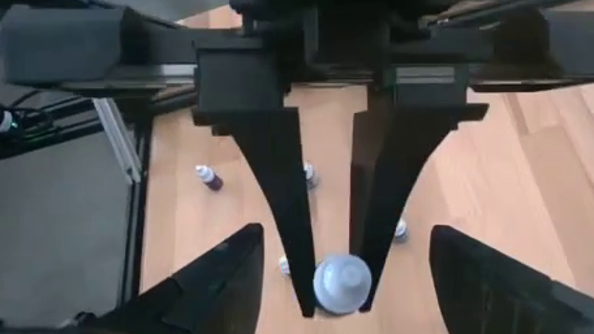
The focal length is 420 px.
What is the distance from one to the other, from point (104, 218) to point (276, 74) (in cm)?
175.8

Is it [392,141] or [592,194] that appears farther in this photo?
[592,194]

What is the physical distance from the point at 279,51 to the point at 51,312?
1.807 m

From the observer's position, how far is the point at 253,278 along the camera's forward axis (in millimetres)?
93

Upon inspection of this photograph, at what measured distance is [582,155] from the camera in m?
0.429

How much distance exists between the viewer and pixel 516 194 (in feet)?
1.416

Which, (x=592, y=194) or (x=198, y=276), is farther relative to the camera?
(x=592, y=194)

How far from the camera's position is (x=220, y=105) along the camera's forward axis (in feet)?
0.390

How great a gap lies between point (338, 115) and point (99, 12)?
0.449 metres

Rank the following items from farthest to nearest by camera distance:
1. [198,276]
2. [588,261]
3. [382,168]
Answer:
1. [588,261]
2. [382,168]
3. [198,276]

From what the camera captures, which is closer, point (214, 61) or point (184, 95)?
point (214, 61)

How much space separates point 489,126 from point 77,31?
458 mm

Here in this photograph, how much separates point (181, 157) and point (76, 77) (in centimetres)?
49.7

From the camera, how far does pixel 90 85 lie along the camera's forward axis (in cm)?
13.2

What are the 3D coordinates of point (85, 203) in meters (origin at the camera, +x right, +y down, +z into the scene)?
(-0.870, 0.151, 1.761)

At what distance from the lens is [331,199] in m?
0.496

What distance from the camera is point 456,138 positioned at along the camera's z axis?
1.578ft

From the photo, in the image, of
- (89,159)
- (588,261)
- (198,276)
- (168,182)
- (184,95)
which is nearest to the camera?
(198,276)

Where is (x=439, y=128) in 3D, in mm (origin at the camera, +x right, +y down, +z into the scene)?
(43, -12, 127)

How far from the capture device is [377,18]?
0.116 m

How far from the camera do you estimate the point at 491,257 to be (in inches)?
3.23

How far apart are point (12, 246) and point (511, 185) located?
199.5cm

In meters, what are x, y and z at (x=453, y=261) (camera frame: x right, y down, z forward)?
(0.033, 0.020, 0.088)
